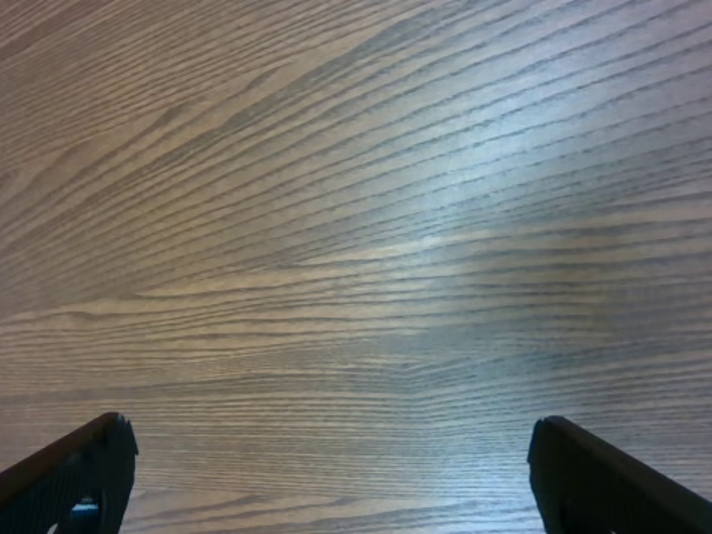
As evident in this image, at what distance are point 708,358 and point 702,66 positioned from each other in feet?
0.451

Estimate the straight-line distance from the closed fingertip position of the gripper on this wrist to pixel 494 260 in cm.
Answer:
19.4

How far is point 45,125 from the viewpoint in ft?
1.180

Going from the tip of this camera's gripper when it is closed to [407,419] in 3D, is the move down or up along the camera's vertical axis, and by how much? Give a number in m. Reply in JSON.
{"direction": "down", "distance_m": 0.060}

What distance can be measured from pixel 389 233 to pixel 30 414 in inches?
14.98

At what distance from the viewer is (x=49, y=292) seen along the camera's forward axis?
1.275 feet

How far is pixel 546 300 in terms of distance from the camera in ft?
0.860

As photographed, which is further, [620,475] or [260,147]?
[260,147]

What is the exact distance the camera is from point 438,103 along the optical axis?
0.862 ft

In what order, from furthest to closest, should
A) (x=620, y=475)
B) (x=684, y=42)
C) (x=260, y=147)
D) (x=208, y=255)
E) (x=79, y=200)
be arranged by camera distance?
(x=79, y=200)
(x=208, y=255)
(x=260, y=147)
(x=684, y=42)
(x=620, y=475)

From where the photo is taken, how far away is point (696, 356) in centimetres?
24.4

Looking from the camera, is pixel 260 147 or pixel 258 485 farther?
pixel 258 485

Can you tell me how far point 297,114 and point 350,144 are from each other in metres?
0.039

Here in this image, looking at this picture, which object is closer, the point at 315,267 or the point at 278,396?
the point at 315,267

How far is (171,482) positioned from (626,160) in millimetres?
386

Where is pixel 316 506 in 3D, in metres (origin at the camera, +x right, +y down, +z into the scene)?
(-0.028, 0.168, 0.335)

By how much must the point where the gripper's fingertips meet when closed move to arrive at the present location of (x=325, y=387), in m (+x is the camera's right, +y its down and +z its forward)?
(-0.015, 0.045, 0.221)

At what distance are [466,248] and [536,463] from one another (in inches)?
7.26

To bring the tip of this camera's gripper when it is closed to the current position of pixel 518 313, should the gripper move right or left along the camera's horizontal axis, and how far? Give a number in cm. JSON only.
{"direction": "right", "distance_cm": 9.4}

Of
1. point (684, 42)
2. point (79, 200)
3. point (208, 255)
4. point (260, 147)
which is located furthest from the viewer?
point (79, 200)

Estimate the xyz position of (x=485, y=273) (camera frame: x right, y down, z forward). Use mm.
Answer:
(71, 4, 270)

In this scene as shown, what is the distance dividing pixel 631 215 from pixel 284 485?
27.8 cm

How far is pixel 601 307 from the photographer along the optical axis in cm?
25.4

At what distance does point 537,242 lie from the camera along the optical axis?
0.848ft

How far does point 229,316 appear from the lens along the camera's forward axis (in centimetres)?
33.2

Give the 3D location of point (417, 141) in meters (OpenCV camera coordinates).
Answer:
(0.034, -0.070, 0.270)

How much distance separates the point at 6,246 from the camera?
39.7 cm
